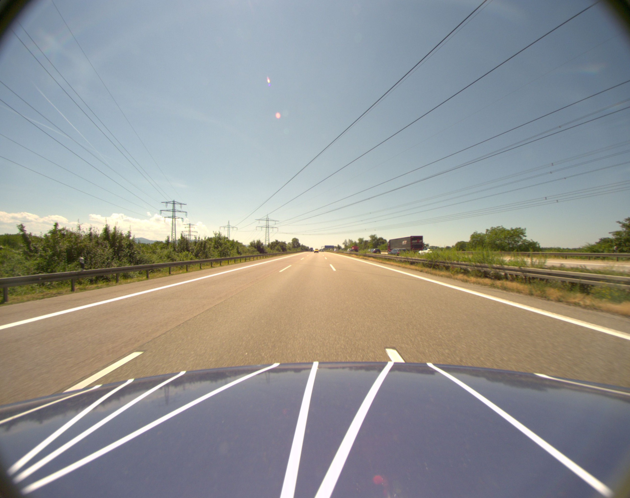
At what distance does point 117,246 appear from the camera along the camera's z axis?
51.2ft

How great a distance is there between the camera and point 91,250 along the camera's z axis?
45.2 feet

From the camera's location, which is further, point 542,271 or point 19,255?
point 19,255

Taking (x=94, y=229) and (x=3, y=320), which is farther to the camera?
(x=94, y=229)

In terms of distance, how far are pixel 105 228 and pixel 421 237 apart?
45.7m

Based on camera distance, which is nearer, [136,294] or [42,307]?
[42,307]

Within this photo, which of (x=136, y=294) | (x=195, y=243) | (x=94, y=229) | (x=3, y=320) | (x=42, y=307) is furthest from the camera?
(x=195, y=243)

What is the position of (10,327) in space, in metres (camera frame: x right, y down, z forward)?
(-7.05, 1.76, 5.10)

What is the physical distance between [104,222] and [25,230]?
14.6ft

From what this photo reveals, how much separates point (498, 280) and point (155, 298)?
13.6 m

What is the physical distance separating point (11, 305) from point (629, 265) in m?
35.1

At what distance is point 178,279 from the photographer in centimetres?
1315

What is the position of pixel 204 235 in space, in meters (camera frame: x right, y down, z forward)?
(-13.52, -1.89, 26.86)

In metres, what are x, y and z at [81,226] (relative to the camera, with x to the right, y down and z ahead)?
(-16.17, -1.72, 15.21)

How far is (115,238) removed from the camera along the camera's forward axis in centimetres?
1576

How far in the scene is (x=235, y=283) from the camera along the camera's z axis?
1105 cm

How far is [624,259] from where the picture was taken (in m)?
20.3

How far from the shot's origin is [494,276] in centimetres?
1009

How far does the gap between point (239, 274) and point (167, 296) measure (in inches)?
266

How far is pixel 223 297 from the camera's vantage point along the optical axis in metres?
7.91

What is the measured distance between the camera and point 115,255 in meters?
15.8

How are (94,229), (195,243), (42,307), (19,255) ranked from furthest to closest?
1. (195,243)
2. (94,229)
3. (19,255)
4. (42,307)

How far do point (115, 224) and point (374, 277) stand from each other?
18842mm
